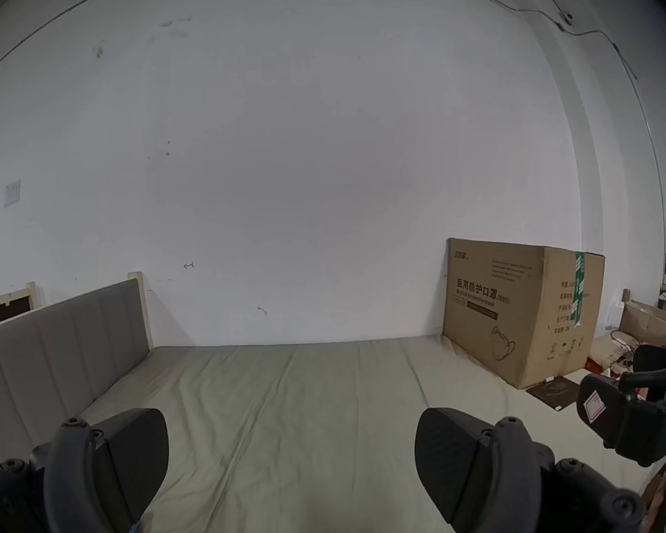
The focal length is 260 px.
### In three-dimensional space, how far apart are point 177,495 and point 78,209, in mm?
Roughly 1424 millimeters.

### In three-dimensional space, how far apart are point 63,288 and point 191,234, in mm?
Roughly 893 millimeters.

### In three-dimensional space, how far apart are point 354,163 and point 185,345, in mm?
Roughly 1174 millimeters.

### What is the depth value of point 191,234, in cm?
Roughly 106.0 centimeters.

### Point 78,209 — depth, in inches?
Roughly 36.1 inches.

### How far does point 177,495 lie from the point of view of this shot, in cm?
Roughly 31.4 centimeters.

